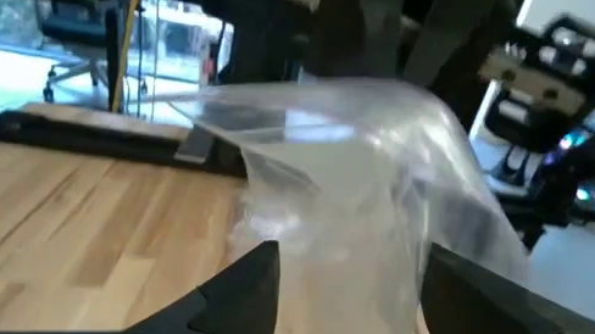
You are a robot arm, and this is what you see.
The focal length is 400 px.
Question: depth of the spot at (26, 38)
[a] 4665 mm
[b] 6994 mm
[c] 3112 mm
[d] 10486 mm
Answer: c

Question: Of the spot at (193, 202) and the spot at (61, 285), which has the smaller depth?
[a] the spot at (193, 202)
[b] the spot at (61, 285)
Answer: b

Question: Along the viewing direction, how far away is the spot at (94, 255)?
[a] 1352 mm
[b] 452 mm
[c] 782 mm
Answer: b

Question: Check whether the spot at (74, 68) lies at a greater depth than the spot at (190, 191).
[a] Yes
[b] No
Answer: a

Question: Find the depth of the spot at (160, 142).
[a] 700 mm
[b] 1388 mm
[c] 353 mm
Answer: a

